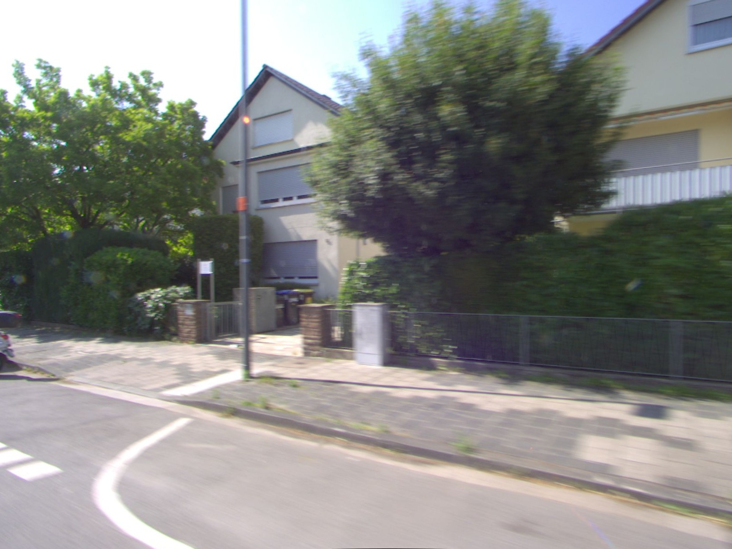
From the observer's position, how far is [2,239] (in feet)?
60.8

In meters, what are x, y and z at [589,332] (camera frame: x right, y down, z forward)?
(3.25, 0.81, 6.35)

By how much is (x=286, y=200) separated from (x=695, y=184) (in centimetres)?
1502

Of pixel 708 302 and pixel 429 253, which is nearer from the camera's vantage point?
pixel 708 302

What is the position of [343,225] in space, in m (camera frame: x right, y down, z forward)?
(-0.42, -0.90, 8.64)

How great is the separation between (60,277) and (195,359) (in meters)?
9.08

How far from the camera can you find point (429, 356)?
780 cm

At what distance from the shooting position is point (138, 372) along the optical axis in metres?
8.33

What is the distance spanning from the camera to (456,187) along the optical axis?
7082 millimetres

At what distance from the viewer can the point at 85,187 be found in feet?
49.8

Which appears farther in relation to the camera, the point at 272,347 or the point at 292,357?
the point at 272,347

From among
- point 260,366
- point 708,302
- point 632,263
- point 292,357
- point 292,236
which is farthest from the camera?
point 292,236

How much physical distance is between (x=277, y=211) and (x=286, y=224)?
71 centimetres

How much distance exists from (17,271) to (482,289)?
1777 centimetres

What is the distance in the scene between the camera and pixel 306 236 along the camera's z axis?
17.2 meters

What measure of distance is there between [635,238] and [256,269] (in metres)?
13.7

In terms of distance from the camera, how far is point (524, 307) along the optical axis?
6929 millimetres

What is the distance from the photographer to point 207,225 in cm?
1654

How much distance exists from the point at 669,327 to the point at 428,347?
3620mm

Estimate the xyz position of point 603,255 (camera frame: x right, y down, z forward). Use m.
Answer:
(3.53, -0.26, 6.51)

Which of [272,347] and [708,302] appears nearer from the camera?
[708,302]

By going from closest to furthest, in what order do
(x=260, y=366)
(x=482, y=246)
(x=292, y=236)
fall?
1. (x=482, y=246)
2. (x=260, y=366)
3. (x=292, y=236)

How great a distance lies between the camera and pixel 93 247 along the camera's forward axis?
14.3 metres
